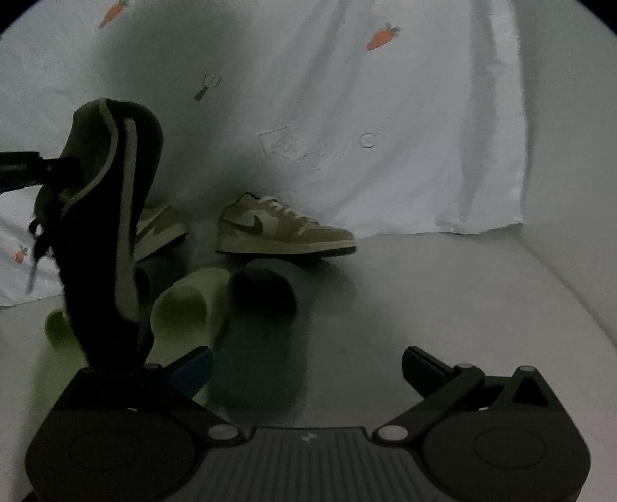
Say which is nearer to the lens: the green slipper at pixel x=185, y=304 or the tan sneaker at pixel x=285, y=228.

green slipper

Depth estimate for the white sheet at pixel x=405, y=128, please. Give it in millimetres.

430

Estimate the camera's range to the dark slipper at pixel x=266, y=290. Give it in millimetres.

349

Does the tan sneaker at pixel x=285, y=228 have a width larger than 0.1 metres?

No

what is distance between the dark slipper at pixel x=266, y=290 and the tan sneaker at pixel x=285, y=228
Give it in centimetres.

12.2

